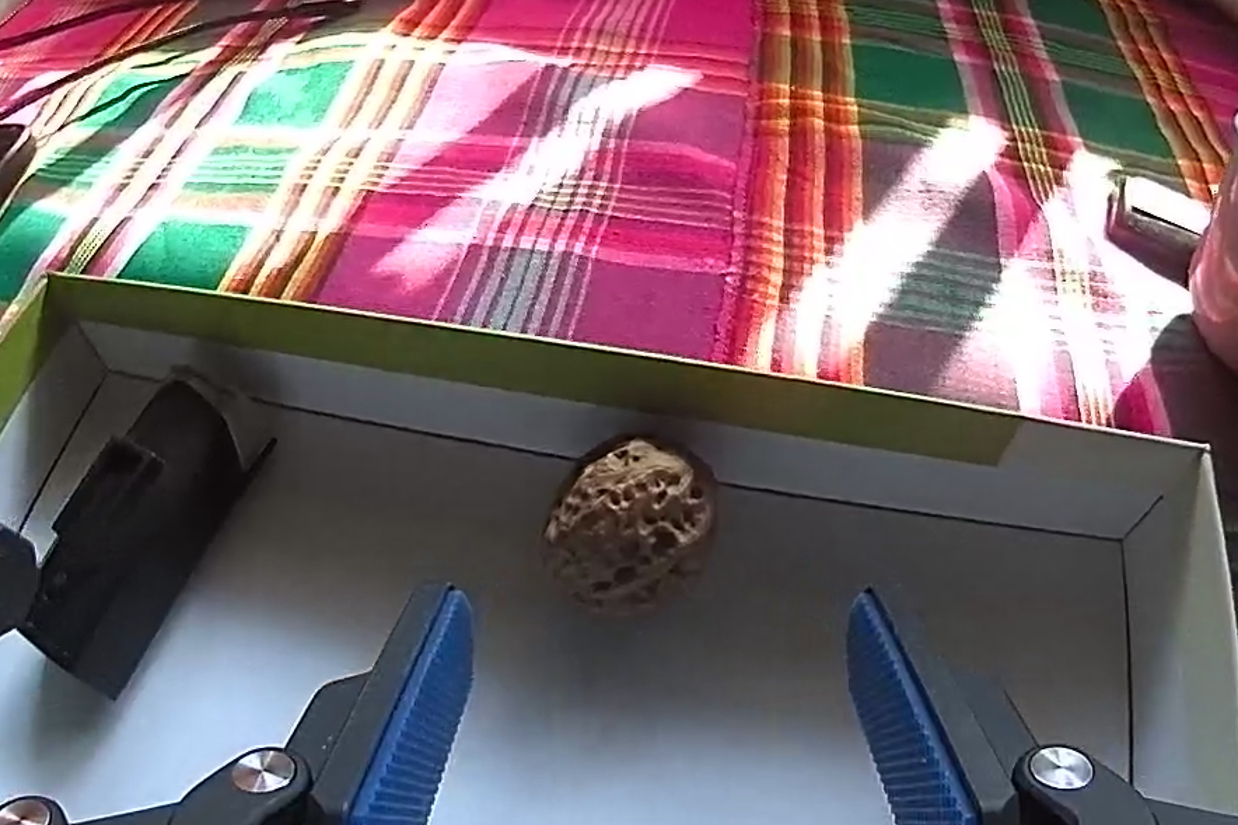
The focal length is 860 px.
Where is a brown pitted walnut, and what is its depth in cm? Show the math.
Position in the image: (632, 525)
Edges: (574, 597), (687, 451)
Size in pixels = sqrt((687 - 574)**2 + (597 - 451)**2) = 185 px
Real size ~ 3.0 cm
Distance = focal length * real size / size in pixels = 860 * 3.0 / 185 = 13.9 cm
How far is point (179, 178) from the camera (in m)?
0.23
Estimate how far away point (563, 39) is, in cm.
26.5
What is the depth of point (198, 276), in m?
0.20
